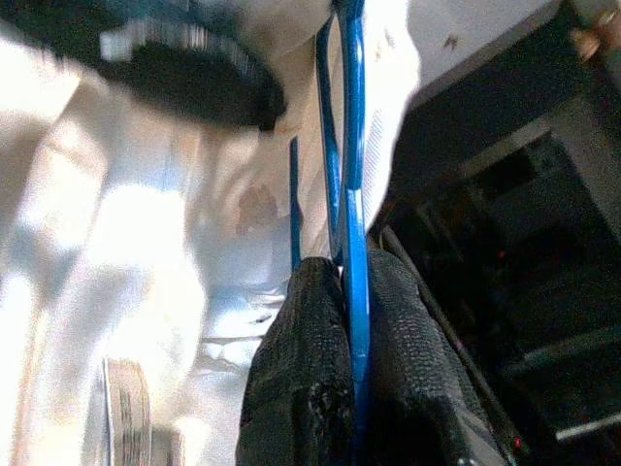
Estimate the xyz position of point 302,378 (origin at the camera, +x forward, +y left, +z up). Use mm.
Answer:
(57, 1, -22)

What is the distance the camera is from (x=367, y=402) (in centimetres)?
6.1

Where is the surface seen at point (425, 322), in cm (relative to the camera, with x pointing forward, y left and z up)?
(6.5, -2.0, -1.6)

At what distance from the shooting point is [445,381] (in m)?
0.06

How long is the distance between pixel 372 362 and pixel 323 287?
0.053 feet

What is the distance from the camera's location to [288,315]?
0.07m

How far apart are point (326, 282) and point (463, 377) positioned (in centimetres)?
2.8

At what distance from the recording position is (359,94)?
7.3 cm

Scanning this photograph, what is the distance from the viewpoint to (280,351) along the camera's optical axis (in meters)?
0.06

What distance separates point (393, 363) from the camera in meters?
0.06

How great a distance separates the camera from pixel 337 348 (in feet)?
0.21

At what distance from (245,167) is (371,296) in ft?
0.39

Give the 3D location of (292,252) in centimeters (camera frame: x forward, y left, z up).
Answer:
(15.1, 0.5, -1.0)

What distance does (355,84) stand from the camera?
7.3 cm

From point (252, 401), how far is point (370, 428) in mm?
19

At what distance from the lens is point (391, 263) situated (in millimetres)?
81
